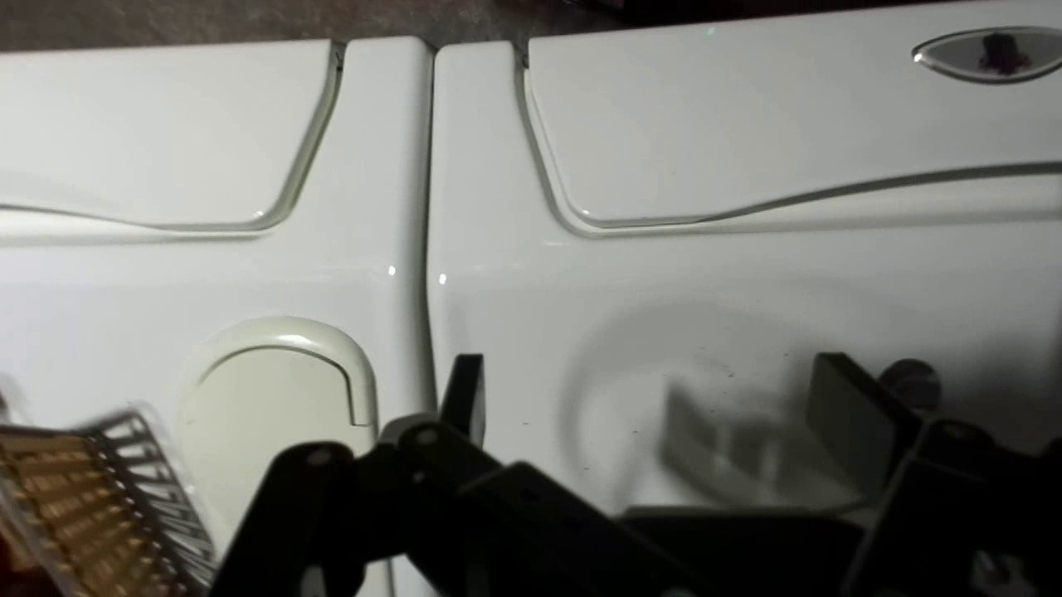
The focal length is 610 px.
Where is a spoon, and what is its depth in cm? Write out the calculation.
Position in the image: (910, 381)
Edge pixels: (891, 365), (941, 401)
Apparent size = √((941 − 891)² + (401 − 365)²) = 62 px
Real size ≈ 3.3 cm
Distance = focal length × real size ÷ apparent size = 610 × 3.3 ÷ 62 = 32.5 cm
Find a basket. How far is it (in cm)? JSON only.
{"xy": [80, 505], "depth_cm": 36.8}
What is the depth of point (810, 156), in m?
0.366
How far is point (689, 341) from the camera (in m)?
0.368
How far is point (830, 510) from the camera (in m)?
0.376
